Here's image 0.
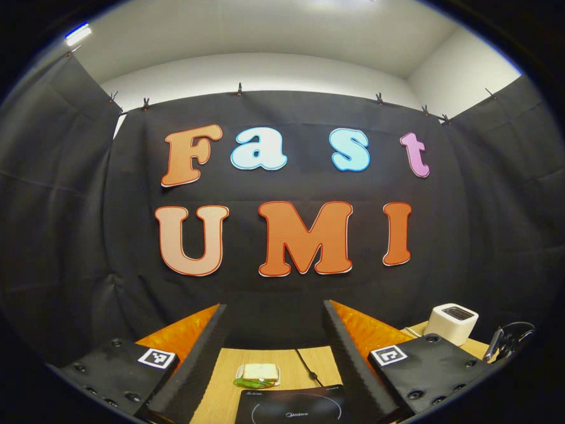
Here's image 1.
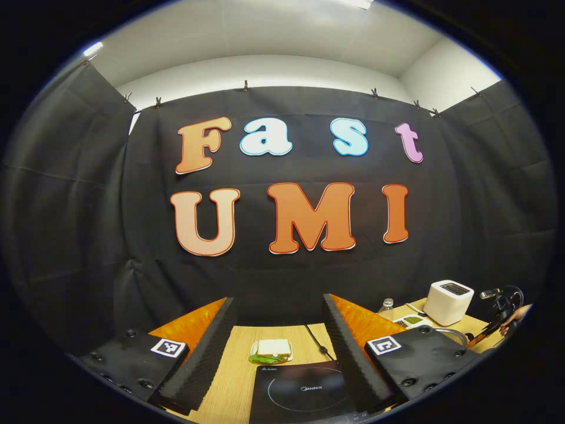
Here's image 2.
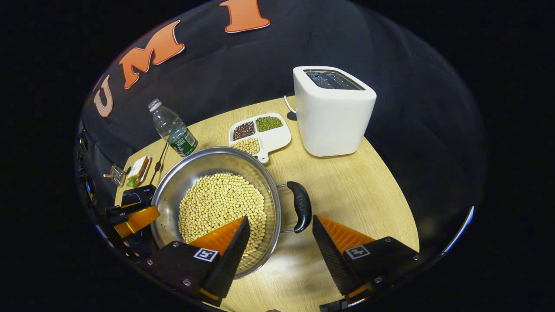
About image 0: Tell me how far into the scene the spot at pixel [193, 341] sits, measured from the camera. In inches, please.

3.2 in.

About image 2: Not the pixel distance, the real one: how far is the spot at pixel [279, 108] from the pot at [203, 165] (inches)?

11.3 in.

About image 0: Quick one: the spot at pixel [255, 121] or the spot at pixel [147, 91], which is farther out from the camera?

The spot at pixel [147, 91].

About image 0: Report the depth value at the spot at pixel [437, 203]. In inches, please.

29.8 in.

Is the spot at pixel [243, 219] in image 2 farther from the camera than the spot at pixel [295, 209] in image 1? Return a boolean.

False

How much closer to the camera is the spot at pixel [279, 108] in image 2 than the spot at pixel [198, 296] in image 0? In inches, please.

10.6 in.

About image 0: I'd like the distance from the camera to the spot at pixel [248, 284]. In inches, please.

26.9 in.

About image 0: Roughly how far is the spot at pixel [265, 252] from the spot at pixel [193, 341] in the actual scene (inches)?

24.3 in.

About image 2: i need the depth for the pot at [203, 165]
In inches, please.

9.7 in.

